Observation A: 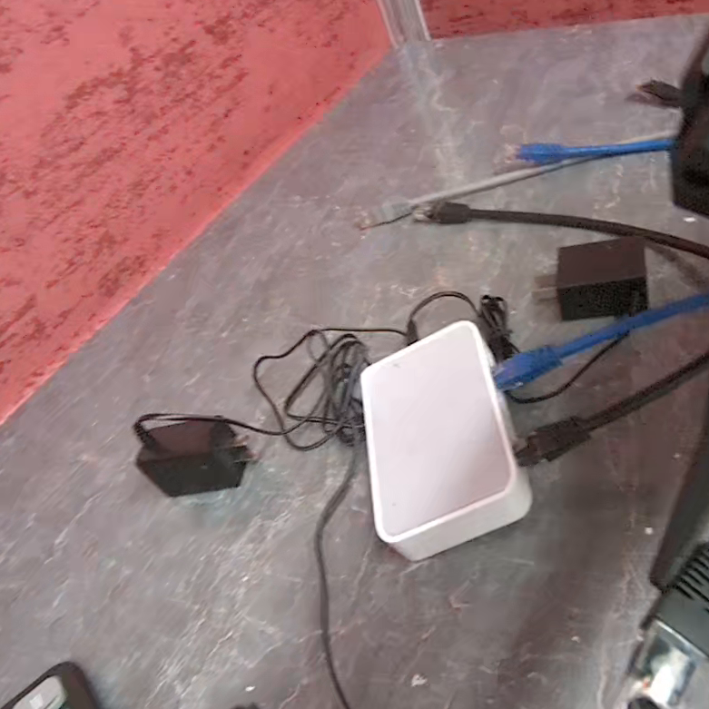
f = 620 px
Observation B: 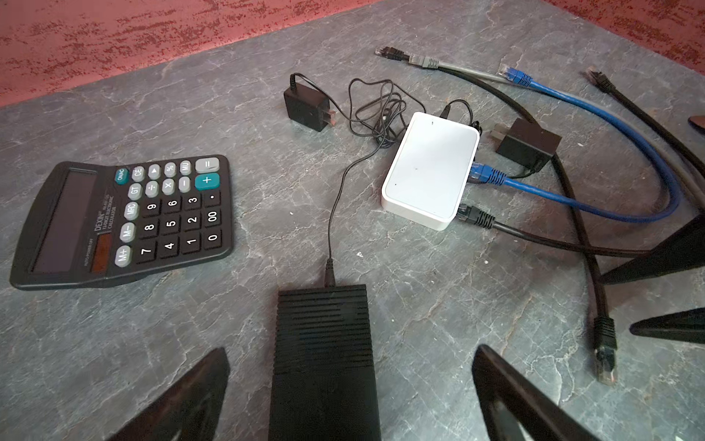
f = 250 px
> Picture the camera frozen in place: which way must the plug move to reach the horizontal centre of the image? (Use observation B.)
Left.
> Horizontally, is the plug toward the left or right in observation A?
Left.
